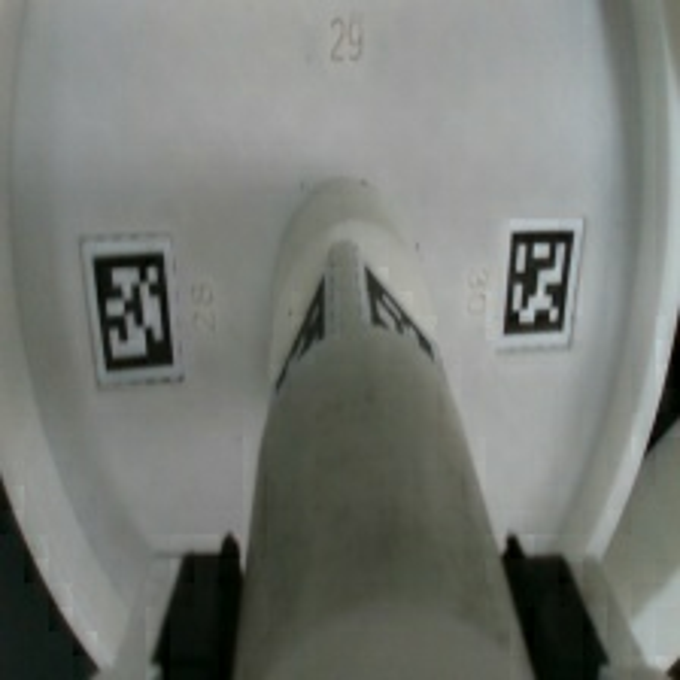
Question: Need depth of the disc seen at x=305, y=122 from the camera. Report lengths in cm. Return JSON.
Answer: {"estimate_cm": 13.8}

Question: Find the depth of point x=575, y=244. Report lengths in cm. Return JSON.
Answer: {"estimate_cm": 15.5}

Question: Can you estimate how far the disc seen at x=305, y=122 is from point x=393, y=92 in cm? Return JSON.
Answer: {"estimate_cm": 2.6}

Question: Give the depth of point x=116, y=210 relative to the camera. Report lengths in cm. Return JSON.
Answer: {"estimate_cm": 13.8}

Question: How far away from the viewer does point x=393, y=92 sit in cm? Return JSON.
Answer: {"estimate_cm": 13.9}

